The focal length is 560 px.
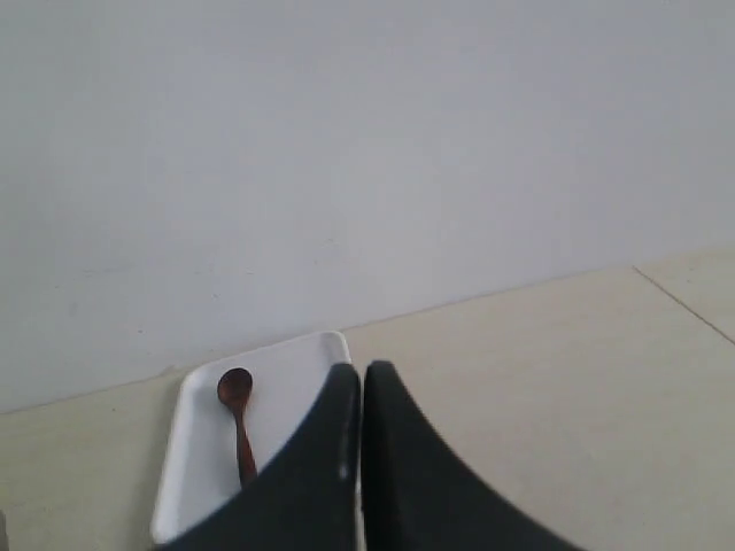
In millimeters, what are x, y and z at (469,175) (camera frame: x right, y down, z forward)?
(117, -86, 638)

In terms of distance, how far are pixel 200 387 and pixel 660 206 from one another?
585 millimetres

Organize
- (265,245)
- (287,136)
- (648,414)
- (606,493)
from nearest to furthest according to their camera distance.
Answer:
(606,493) → (648,414) → (287,136) → (265,245)

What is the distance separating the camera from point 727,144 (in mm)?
654

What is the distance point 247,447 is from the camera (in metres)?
0.537

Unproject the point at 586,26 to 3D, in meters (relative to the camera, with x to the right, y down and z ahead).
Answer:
(0.222, -0.225, 0.573)

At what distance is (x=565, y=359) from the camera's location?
22.55 inches

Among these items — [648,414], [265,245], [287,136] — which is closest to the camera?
[648,414]

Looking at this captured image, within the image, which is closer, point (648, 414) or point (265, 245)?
point (648, 414)

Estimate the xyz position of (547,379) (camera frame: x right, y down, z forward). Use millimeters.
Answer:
(177, 124, 552)

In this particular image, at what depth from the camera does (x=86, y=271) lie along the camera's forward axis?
2.104 feet

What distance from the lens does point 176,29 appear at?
53.8 centimetres

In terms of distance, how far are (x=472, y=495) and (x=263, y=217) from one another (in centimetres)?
58.3

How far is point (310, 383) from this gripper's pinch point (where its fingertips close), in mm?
520

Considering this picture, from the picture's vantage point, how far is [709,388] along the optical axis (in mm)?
498

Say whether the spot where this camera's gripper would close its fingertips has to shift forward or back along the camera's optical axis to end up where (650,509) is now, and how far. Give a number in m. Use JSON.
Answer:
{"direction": "forward", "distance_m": 0.285}

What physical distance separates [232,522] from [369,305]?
64.0 cm

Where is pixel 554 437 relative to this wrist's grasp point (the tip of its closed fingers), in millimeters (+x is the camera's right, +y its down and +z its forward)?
(161, 126, 363)

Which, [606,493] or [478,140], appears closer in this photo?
[606,493]

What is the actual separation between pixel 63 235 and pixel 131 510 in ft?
0.971

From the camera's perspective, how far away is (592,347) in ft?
1.906

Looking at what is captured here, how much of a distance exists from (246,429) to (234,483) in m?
0.070

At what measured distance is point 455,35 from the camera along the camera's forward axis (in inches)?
22.23

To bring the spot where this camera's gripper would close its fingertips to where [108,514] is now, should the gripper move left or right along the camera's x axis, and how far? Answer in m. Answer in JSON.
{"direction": "left", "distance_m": 0.230}

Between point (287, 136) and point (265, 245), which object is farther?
point (265, 245)

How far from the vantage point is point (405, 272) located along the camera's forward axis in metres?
0.687

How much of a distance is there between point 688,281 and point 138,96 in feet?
2.062
